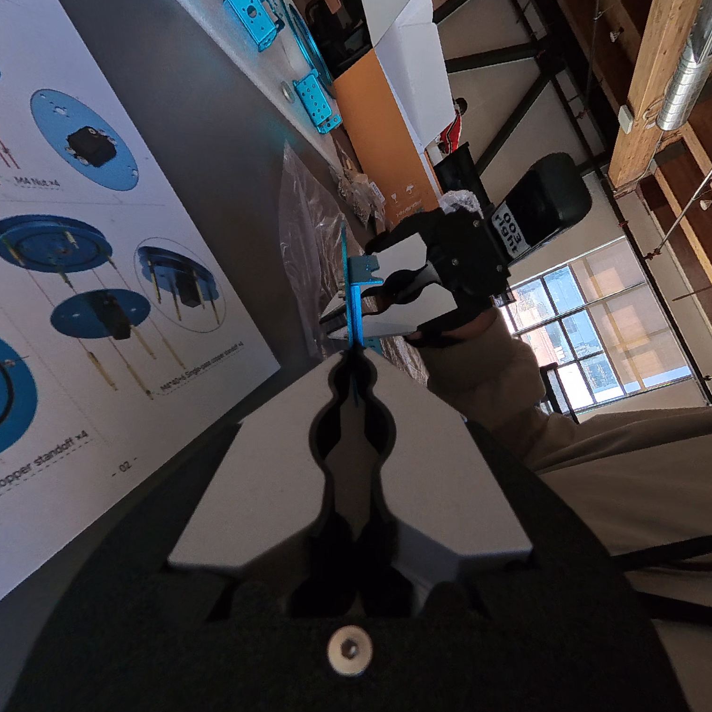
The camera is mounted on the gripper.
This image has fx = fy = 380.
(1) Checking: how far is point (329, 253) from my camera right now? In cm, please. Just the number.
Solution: 34.4
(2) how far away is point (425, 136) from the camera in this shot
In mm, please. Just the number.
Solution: 907
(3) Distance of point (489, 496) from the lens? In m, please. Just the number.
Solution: 0.074
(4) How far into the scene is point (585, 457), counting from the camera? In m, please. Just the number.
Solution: 0.326
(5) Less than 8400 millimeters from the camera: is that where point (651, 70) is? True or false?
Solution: True.
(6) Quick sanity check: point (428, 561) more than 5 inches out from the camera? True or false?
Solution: False.
